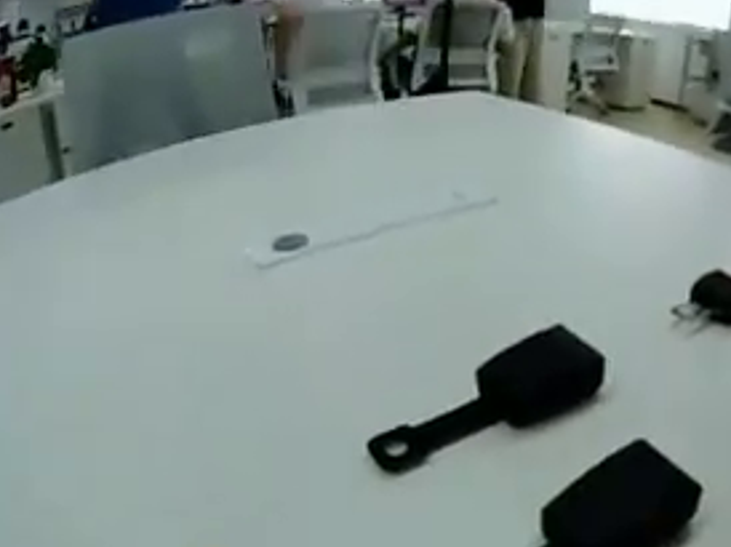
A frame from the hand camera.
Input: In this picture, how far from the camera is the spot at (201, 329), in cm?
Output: 46.2 centimeters
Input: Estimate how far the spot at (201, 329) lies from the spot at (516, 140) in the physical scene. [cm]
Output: 62.2 centimeters
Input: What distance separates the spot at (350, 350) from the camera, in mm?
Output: 417 millimeters
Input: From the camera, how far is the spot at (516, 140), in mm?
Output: 879 millimeters
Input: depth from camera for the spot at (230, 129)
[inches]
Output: 44.4 inches
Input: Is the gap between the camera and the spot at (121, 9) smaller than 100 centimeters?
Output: no
